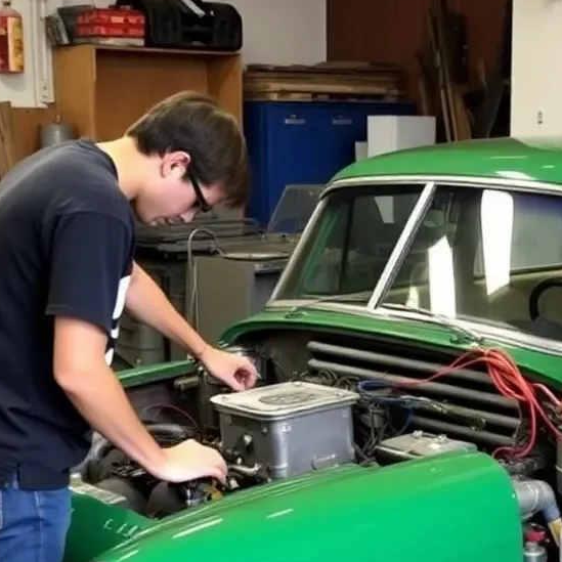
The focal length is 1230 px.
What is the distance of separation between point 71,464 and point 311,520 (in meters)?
0.52

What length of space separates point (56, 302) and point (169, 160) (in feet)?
1.32

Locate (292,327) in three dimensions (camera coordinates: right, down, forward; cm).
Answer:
(3, 14, 377)

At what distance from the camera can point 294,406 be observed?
10.2 feet

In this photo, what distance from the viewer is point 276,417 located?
3.06 metres

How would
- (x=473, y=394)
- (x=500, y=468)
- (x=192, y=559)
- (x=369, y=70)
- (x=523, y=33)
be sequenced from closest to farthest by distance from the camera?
1. (x=192, y=559)
2. (x=500, y=468)
3. (x=473, y=394)
4. (x=523, y=33)
5. (x=369, y=70)

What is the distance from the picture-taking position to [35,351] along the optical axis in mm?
2515

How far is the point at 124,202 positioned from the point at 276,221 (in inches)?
228

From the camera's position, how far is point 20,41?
368 inches

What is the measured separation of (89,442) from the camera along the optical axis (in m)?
2.68

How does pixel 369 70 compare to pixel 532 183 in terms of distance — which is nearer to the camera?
pixel 532 183

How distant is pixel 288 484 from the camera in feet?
8.66

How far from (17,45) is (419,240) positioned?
20.6 ft

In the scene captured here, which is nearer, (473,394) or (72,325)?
(72,325)

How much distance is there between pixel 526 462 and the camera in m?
3.13

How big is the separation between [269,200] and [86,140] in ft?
24.9

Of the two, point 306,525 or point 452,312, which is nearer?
point 306,525

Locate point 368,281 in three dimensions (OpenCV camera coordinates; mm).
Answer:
(274, 0, 3876)

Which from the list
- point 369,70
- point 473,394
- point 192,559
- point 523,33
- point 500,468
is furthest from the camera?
point 369,70

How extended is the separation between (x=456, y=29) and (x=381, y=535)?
27.0 feet

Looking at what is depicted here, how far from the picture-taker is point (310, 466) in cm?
312

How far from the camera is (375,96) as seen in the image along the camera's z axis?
10.5 meters

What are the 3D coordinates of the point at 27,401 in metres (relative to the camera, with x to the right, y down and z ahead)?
(-0.51, 0.25, 2.52)
